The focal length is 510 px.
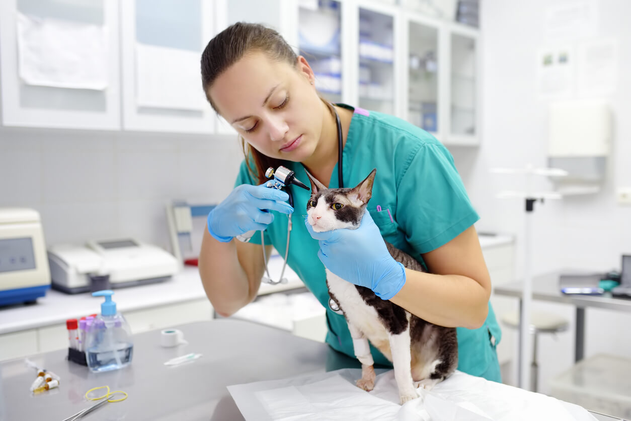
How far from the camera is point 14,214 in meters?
1.80

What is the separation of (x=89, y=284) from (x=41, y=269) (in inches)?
9.0

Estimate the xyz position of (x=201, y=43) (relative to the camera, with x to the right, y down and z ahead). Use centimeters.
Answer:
(-50, -73, 224)

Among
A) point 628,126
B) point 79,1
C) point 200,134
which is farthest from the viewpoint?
point 628,126

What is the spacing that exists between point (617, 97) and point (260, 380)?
283 centimetres

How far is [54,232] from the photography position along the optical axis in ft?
7.40

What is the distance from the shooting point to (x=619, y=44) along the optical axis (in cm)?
288

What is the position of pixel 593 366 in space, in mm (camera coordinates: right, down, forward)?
(1313, 738, 2408)

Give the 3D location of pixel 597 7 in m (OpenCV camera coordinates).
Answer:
(1.63, -1.17, 2.95)

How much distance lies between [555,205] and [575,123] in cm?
52

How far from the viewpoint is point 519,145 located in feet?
11.1

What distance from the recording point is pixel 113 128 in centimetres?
201

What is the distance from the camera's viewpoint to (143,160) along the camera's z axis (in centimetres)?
248

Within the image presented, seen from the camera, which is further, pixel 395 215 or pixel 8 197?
pixel 8 197

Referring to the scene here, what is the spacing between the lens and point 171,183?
2.60 meters

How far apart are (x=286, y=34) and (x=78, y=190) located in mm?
1222

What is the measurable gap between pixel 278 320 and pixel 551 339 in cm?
207

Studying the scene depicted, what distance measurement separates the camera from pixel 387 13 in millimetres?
2971

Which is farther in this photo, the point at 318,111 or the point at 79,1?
the point at 79,1

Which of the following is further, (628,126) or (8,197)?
(628,126)

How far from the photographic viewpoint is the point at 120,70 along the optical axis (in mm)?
2020

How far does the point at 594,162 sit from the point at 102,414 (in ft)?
9.39

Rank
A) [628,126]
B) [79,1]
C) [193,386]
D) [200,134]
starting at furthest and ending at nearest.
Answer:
[628,126]
[200,134]
[79,1]
[193,386]
